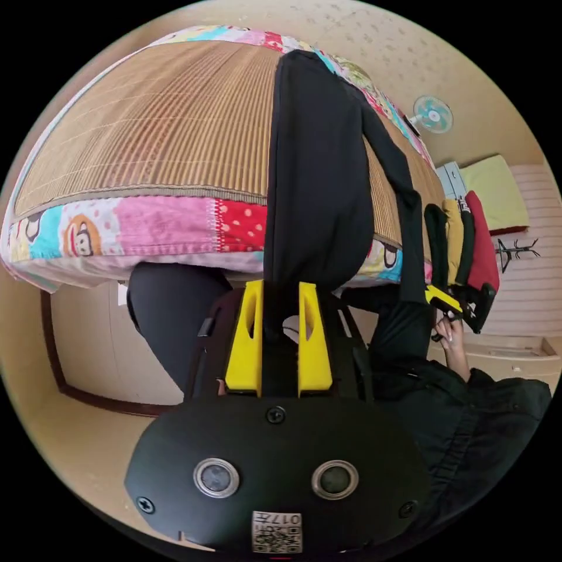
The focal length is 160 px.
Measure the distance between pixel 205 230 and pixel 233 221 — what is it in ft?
0.14

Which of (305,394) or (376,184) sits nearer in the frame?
(305,394)

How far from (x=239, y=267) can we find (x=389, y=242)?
333 mm

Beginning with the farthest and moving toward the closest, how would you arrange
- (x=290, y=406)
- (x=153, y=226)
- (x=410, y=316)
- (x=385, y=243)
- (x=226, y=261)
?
(x=410, y=316), (x=385, y=243), (x=226, y=261), (x=153, y=226), (x=290, y=406)

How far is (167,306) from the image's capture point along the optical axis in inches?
7.18

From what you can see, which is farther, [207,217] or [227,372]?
[207,217]

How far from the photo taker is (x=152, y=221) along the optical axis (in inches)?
6.58

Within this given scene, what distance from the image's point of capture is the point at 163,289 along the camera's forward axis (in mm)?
186

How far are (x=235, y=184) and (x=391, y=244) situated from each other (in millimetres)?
357

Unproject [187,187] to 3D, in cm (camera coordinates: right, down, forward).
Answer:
(-13.2, -13.5, 17.9)

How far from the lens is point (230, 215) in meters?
0.21

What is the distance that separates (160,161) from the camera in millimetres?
151

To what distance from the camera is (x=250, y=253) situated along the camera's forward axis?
0.24 m

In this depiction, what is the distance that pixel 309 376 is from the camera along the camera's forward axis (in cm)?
6.5

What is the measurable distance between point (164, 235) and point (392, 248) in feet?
1.48

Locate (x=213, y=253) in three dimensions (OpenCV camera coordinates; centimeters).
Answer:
(-10.0, -4.7, 21.9)

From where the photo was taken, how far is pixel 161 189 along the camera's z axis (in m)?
0.16

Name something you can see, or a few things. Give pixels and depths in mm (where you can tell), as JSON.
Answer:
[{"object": "patchwork cartoon sheet", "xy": [146, 228], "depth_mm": 166}, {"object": "woven straw mat", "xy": [158, 129]}, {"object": "black long pants", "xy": [319, 175]}, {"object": "wall fan", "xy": [433, 114]}]
